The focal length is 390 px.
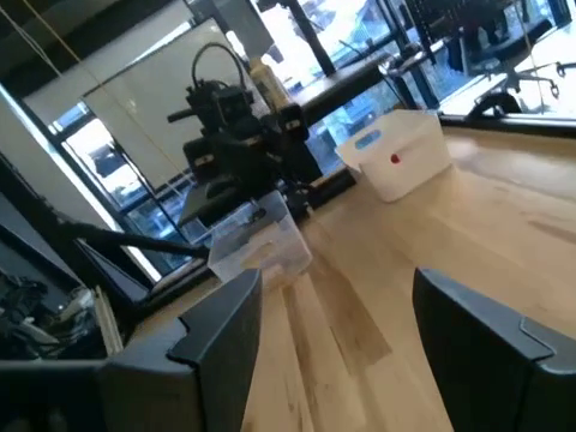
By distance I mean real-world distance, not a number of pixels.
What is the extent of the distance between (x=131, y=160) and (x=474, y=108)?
3.029 meters

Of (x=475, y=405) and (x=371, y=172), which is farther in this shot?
(x=371, y=172)

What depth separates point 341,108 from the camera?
3.741ft

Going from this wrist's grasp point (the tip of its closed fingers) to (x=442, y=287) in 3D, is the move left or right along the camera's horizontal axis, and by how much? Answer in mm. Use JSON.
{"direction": "right", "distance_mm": 20}

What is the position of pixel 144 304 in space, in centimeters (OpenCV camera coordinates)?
(-29.0, 17.9, 80.3)

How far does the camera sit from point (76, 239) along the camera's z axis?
2.404 ft

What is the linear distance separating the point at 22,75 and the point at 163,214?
1.538 meters

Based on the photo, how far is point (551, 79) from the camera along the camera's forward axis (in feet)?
9.548

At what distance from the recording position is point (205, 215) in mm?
1110

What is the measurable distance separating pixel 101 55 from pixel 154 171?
0.984 metres

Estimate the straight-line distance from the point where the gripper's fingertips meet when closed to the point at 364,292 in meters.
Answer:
0.345

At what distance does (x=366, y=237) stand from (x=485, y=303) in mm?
470

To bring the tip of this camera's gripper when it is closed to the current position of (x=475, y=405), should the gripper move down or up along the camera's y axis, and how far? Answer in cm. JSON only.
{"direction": "down", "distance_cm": 1.8}

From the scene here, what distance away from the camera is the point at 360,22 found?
9.558 ft

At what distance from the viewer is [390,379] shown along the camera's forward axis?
0.312 meters

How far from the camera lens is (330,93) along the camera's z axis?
111.8 cm

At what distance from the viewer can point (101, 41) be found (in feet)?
10.175

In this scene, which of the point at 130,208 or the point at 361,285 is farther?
the point at 130,208

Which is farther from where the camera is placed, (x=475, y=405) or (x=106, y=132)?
(x=106, y=132)

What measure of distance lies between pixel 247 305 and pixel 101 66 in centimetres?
361.9

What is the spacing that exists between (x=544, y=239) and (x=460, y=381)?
0.331 m

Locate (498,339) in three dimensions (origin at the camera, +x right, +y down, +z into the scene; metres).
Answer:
(0.037, 0.021, 0.066)

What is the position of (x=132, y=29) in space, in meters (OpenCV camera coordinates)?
(-1.212, -1.461, 3.082)

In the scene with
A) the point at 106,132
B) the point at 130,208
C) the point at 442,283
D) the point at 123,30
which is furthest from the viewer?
the point at 130,208

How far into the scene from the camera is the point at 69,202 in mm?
3290

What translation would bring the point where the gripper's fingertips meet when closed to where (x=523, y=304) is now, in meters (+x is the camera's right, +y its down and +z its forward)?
(0.171, 0.051, 0.189)

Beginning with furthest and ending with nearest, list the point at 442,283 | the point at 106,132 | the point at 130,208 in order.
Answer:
1. the point at 130,208
2. the point at 106,132
3. the point at 442,283
